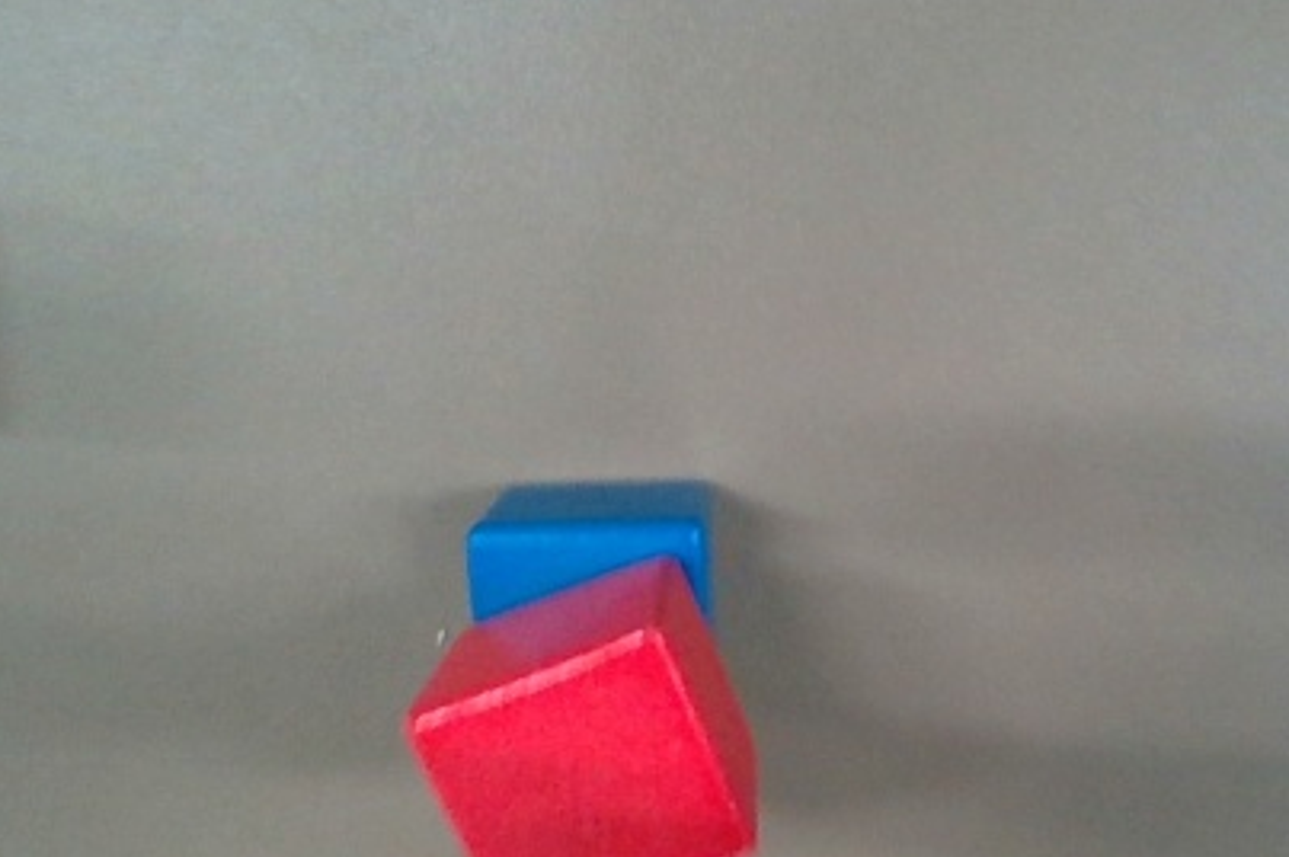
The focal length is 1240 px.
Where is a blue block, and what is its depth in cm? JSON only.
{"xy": [599, 545], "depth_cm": 26.0}
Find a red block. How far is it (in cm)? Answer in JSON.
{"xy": [583, 788], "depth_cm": 22.2}
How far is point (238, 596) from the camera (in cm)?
31.1
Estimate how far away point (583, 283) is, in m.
0.293
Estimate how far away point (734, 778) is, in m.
0.234
